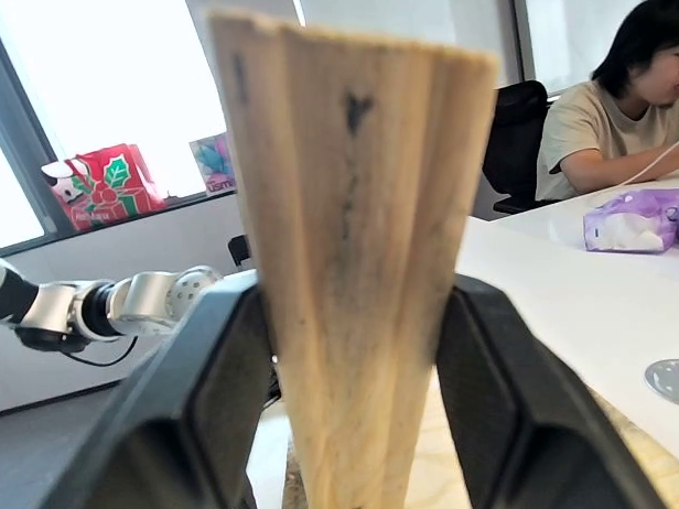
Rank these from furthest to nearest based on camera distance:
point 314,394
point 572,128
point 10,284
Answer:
point 572,128
point 10,284
point 314,394

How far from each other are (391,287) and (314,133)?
0.035 m

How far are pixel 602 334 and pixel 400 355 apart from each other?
0.348m

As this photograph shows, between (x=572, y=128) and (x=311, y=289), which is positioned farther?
(x=572, y=128)

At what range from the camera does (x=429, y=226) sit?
0.069m

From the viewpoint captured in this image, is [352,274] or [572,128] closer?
[352,274]

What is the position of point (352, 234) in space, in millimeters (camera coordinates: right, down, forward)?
(3, -4, 67)

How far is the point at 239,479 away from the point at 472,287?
0.065 m

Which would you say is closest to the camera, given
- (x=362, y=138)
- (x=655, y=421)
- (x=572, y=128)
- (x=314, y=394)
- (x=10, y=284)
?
(x=362, y=138)

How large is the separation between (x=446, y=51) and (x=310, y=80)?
0.024 meters

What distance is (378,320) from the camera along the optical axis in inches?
2.99

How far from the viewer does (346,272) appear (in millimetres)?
70

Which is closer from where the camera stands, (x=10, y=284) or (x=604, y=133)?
(x=10, y=284)

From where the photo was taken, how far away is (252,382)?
0.071 metres

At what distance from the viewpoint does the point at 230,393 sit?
0.063m

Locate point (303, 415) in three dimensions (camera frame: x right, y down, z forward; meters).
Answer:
(-0.010, 0.044, 0.089)

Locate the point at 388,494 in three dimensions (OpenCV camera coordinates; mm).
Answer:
(16, 78, 105)

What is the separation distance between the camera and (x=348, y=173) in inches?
2.50

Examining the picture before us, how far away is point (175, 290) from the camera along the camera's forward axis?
0.339m

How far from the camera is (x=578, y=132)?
905 mm

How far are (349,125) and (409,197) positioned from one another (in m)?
0.018

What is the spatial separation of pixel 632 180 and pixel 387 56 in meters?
0.994

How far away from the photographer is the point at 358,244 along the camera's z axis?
68mm
